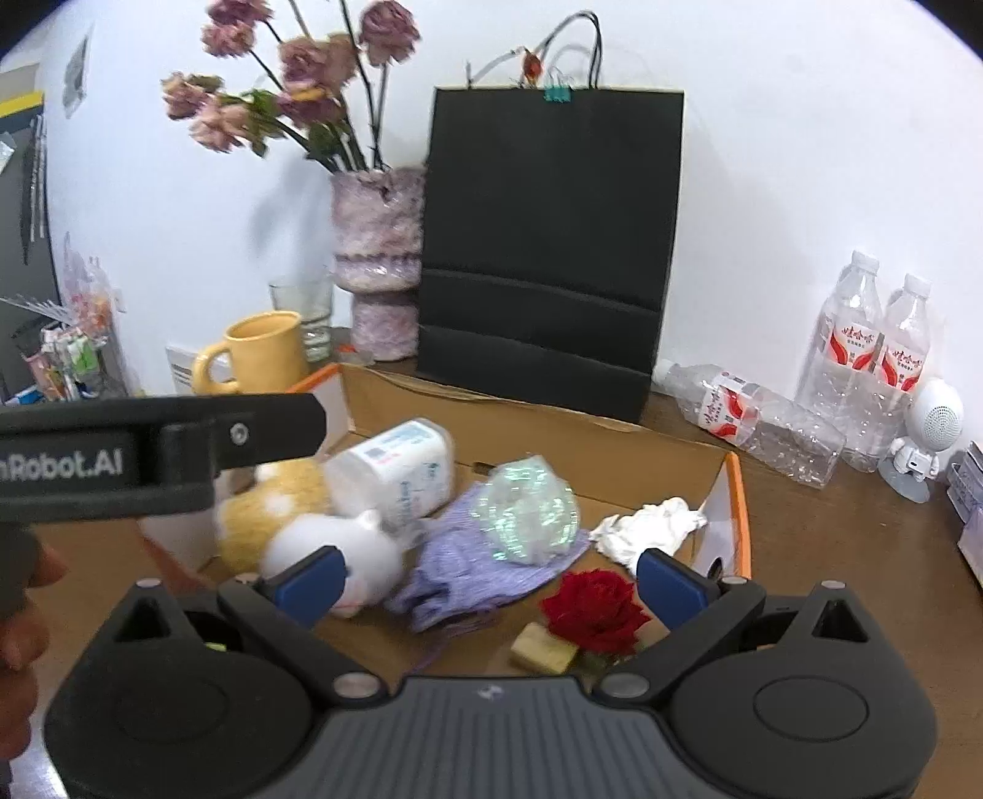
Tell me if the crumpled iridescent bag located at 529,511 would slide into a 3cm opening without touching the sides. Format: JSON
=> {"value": false}
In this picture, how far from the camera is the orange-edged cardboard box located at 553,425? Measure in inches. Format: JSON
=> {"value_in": 13.0}
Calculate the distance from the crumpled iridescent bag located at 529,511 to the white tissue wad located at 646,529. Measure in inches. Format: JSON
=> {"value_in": 3.2}
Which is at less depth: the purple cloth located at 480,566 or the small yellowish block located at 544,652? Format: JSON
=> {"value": "small yellowish block"}
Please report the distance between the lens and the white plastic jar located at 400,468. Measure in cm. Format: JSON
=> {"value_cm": 27.9}
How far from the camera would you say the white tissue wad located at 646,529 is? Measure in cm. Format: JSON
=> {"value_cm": 28.0}
